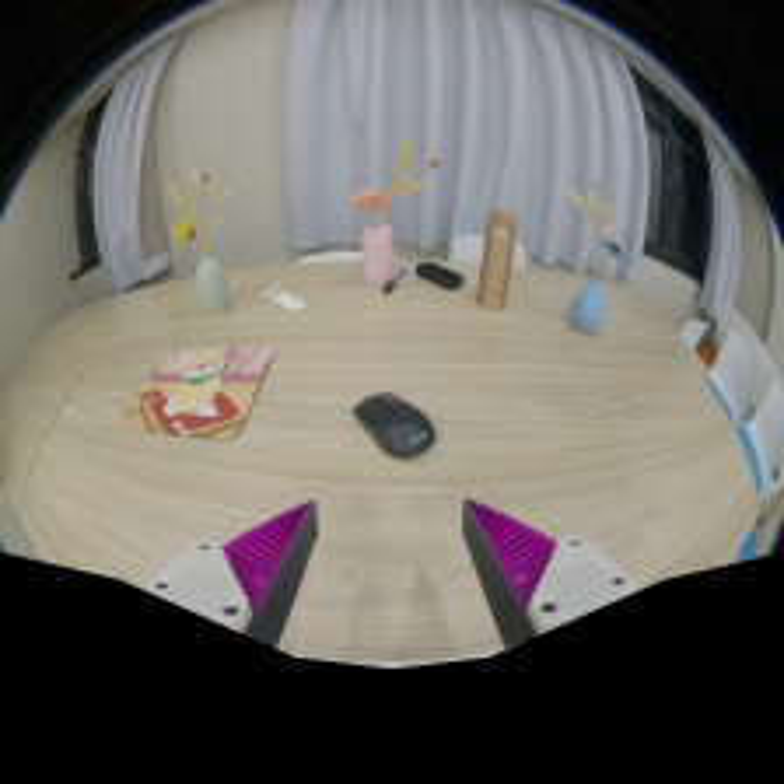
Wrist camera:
(1) Grasp planning: width of the small dark mouse?
Solution: roughly 5.1 centimeters
